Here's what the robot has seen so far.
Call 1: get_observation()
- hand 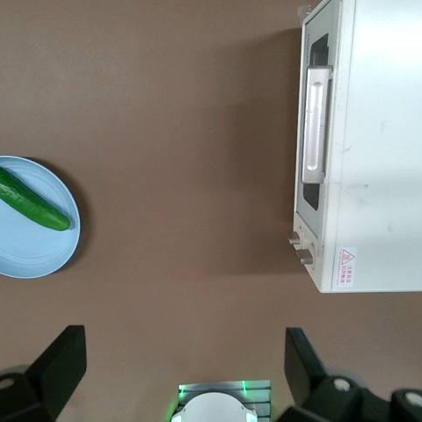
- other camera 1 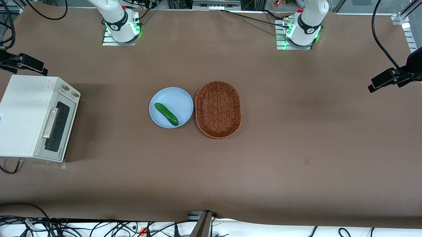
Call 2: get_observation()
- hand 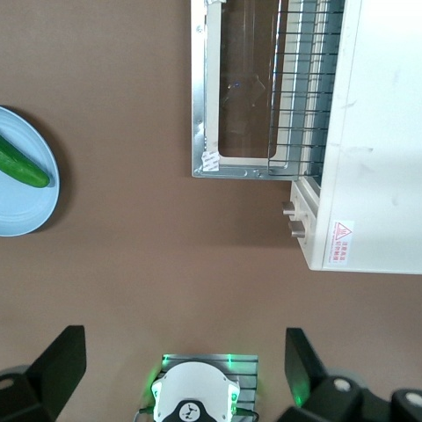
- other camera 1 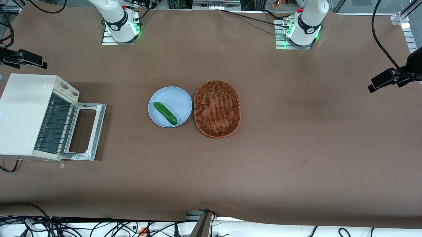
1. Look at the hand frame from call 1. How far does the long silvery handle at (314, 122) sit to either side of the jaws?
126 millimeters right
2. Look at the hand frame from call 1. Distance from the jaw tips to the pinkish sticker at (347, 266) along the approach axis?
266 millimeters
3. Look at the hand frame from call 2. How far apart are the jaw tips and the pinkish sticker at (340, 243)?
265 millimeters
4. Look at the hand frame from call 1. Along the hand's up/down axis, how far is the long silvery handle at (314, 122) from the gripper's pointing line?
125 millimeters up
